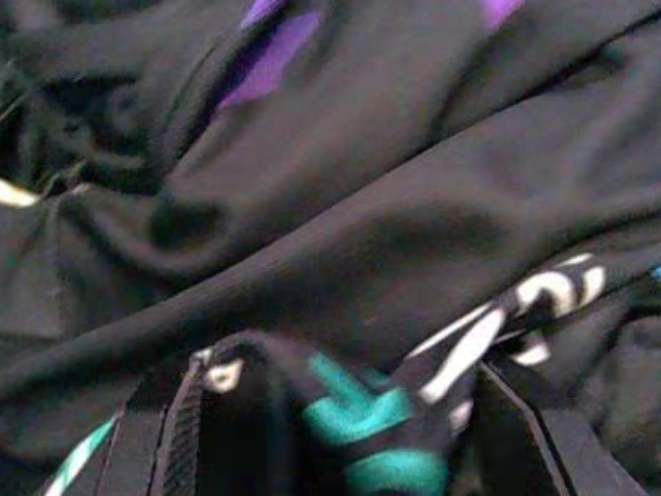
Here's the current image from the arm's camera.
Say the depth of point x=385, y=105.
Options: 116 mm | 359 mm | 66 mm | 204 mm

116 mm

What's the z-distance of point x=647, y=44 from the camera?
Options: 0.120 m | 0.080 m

0.120 m

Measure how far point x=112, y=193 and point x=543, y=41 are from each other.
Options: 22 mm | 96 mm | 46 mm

96 mm

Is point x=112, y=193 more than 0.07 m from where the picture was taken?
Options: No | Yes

Yes

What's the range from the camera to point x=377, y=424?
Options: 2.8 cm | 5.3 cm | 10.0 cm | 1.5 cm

10.0 cm

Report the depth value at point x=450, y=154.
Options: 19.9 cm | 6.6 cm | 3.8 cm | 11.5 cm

11.5 cm

